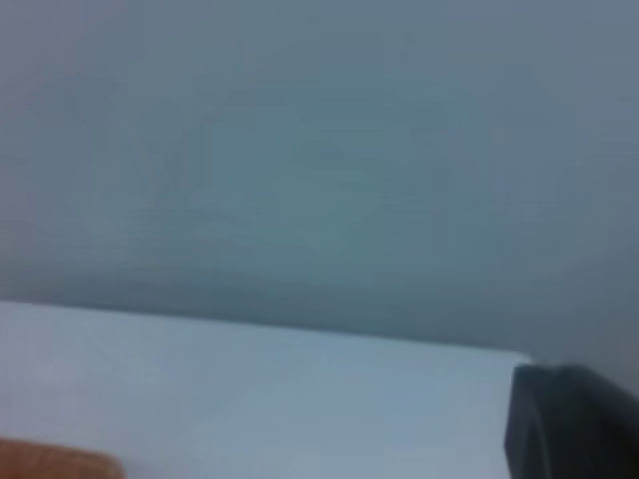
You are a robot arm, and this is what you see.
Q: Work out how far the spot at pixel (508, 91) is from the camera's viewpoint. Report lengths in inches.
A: 30.0 in.
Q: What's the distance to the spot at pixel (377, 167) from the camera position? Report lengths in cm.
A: 83.9 cm.
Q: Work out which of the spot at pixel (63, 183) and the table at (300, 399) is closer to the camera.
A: The table at (300, 399).
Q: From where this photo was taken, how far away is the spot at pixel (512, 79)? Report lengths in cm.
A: 75.4 cm.
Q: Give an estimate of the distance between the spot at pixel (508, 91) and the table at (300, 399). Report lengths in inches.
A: 18.3 in.
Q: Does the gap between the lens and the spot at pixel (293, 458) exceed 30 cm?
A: Yes.
